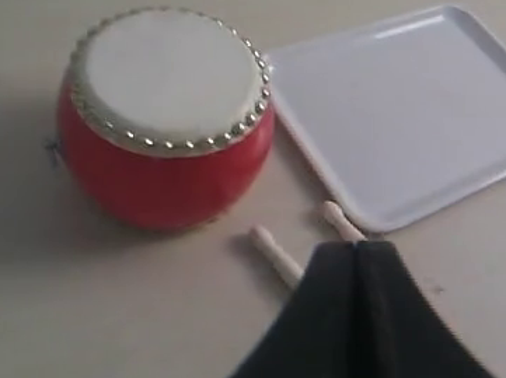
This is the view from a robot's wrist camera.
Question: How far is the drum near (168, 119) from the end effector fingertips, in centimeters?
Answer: About 30.6cm.

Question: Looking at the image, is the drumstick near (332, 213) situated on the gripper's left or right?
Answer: Left.

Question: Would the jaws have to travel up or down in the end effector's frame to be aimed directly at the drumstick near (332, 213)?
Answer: Down.

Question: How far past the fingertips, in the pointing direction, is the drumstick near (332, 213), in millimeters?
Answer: About 348mm.

